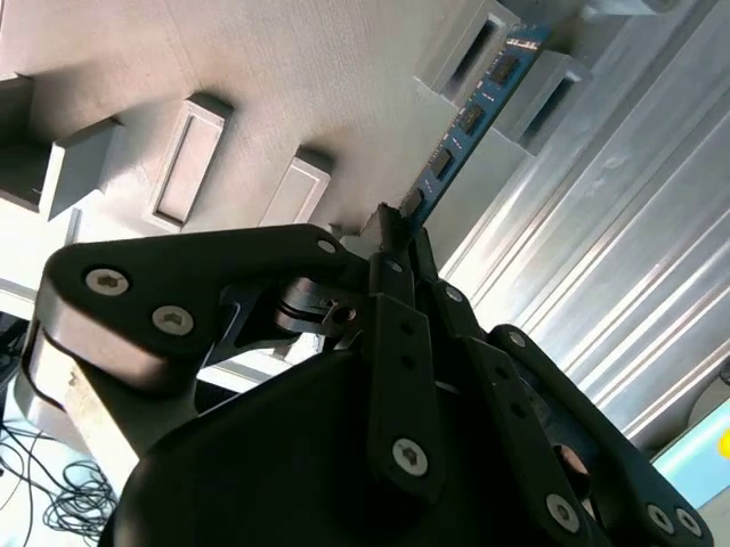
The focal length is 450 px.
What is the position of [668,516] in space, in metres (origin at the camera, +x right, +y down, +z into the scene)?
(0.057, 0.046, 0.084)

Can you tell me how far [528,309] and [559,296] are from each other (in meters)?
0.02

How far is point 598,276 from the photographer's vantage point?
241 millimetres

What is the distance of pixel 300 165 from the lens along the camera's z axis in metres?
0.19

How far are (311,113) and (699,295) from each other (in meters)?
0.23

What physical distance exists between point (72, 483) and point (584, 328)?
1.73 meters

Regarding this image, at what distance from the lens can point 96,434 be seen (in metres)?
0.07

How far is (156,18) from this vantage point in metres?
0.17

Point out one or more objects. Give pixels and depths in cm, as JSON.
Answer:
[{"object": "grey holder plate", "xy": [197, 163], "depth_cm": 18.9}]

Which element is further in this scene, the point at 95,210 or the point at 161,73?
the point at 95,210

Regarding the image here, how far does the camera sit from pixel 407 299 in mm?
113

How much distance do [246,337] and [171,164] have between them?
0.372 feet

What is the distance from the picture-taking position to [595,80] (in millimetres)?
190

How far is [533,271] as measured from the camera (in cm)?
23.9

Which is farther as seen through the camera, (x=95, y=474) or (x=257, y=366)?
(x=95, y=474)

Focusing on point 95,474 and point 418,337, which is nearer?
point 418,337

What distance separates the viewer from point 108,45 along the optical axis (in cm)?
17.4

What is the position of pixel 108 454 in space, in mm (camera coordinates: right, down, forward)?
(-40, 29, 69)
